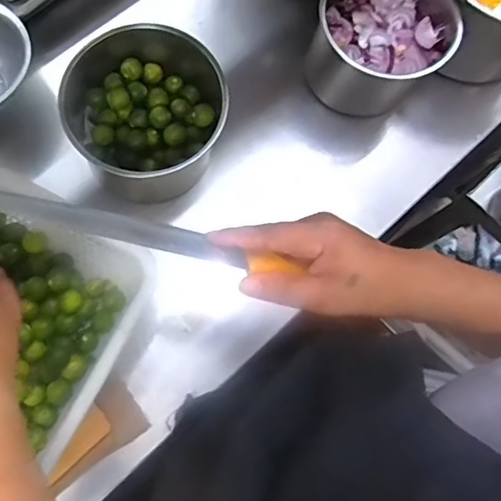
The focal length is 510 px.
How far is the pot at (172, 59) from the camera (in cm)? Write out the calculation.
Endpoints: (144, 22), (144, 204)
Real size ≈ 21.1 cm
Size in the image = 204 − 22 = 182 px
Depth = focal length × real size ÷ size in the image = 510 × 21.1 ÷ 182 = 59.1 cm
